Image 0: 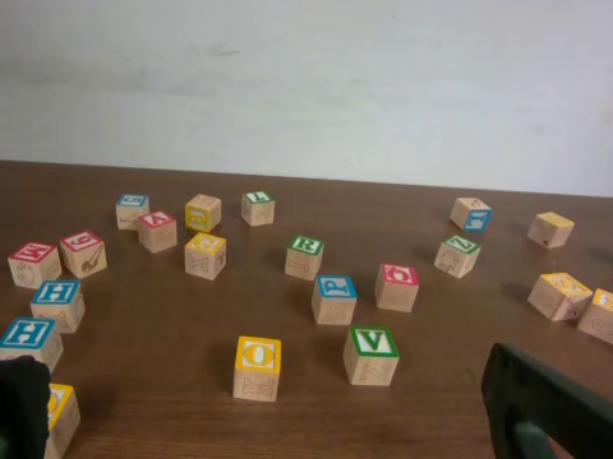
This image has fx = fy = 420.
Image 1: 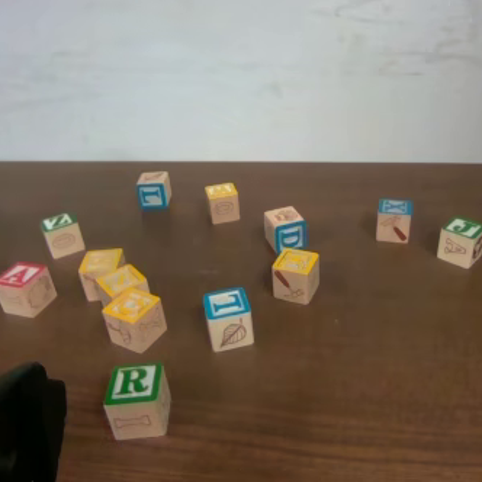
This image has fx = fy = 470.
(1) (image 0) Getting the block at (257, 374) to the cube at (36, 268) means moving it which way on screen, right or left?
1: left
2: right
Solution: 1: left
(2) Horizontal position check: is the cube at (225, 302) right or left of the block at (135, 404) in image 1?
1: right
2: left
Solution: 1: right
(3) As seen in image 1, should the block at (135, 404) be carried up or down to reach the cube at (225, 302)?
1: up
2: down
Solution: 1: up
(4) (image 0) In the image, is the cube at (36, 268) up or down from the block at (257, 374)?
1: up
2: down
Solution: 1: up
